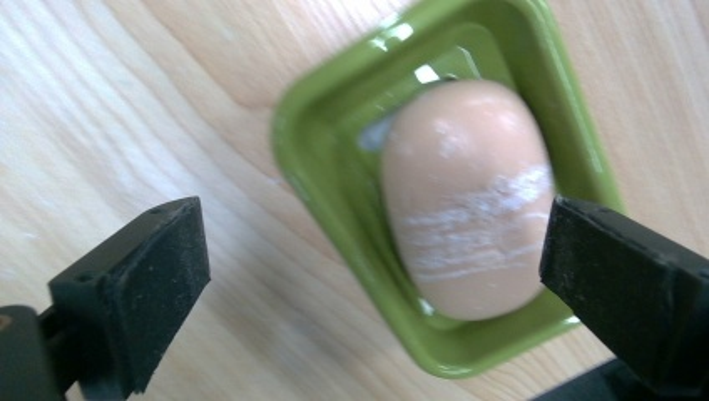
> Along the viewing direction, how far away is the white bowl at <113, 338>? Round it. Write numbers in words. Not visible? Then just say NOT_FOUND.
NOT_FOUND
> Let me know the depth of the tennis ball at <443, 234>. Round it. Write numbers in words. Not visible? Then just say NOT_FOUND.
NOT_FOUND
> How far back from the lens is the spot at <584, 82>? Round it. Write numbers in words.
fifteen centimetres
